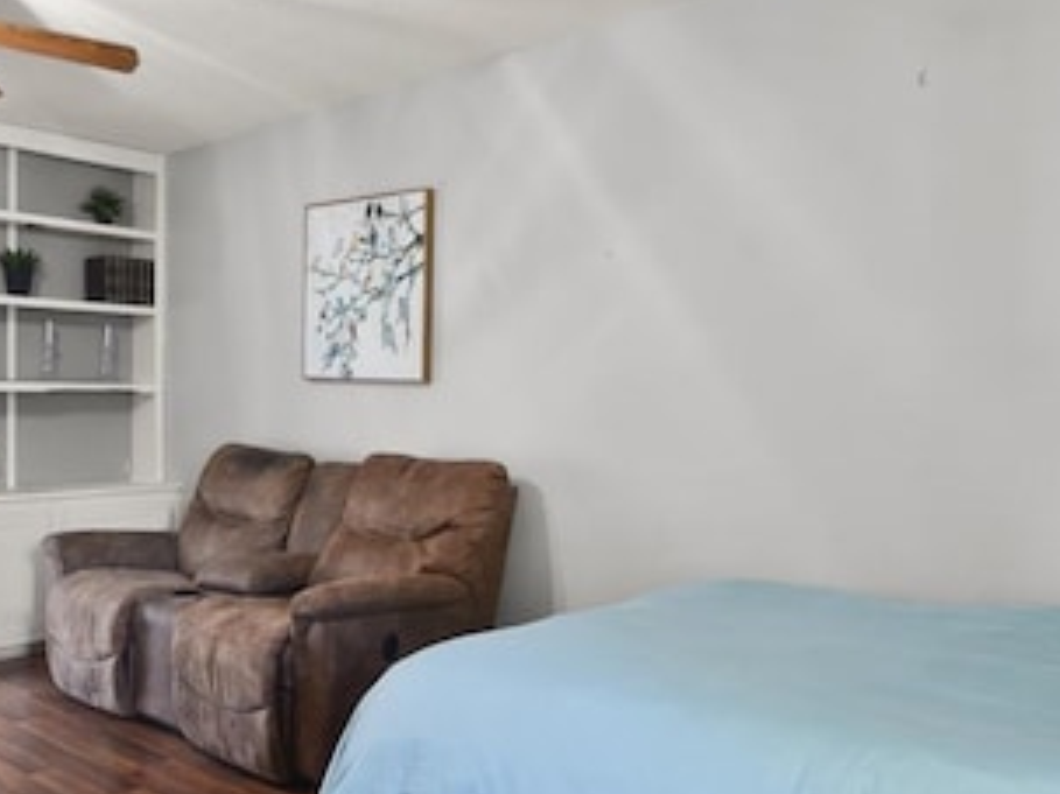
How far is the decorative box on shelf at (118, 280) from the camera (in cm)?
542.6
